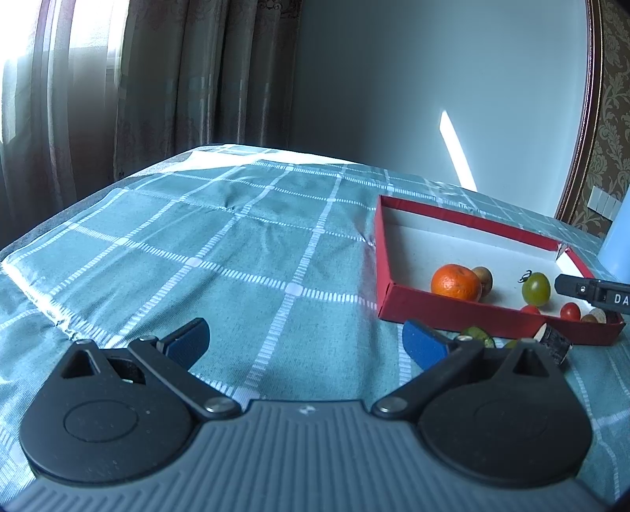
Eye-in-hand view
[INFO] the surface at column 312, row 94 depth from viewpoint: 117 cm
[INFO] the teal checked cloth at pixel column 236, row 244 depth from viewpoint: 28 cm
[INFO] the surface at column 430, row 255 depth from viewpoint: 30 cm
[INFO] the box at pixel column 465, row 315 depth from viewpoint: 19 cm
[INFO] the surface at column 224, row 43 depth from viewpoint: 78 cm
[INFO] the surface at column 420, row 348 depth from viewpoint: 12 cm
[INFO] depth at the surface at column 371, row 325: 20 cm
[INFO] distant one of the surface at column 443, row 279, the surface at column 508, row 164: the surface at column 508, row 164
